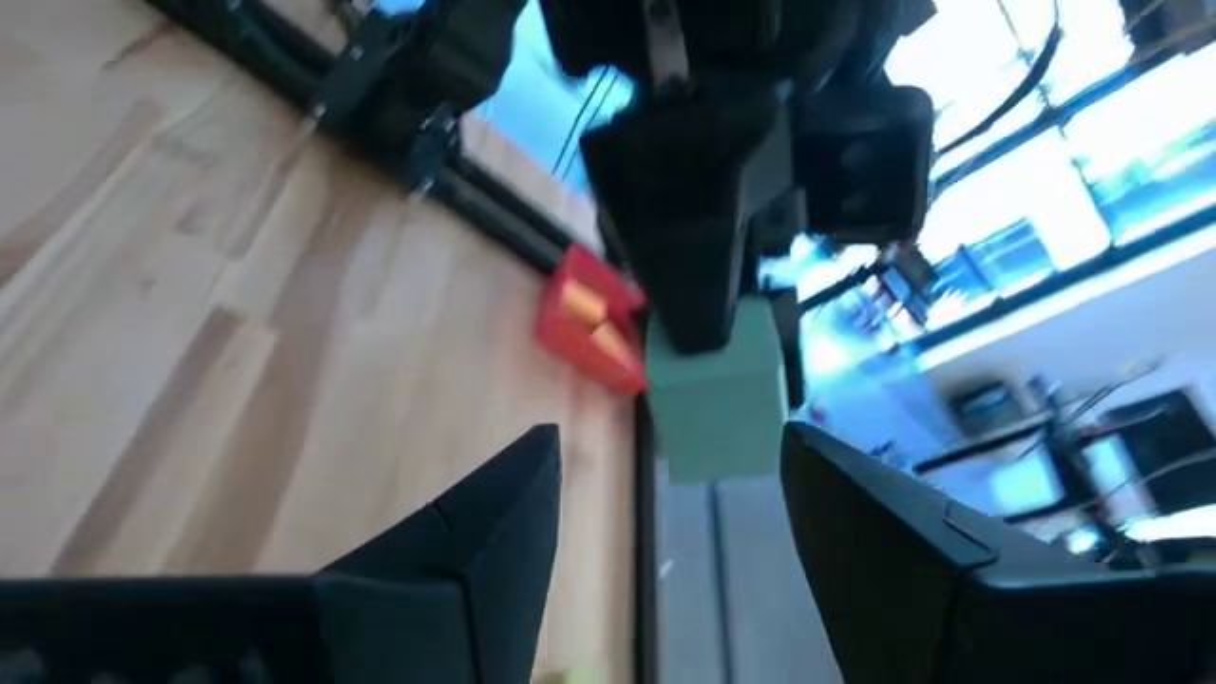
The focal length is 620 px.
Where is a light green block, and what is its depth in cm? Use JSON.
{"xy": [715, 392], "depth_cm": 14.3}
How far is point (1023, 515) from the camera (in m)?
3.276
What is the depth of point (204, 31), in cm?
49.9
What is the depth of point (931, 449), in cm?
421.9
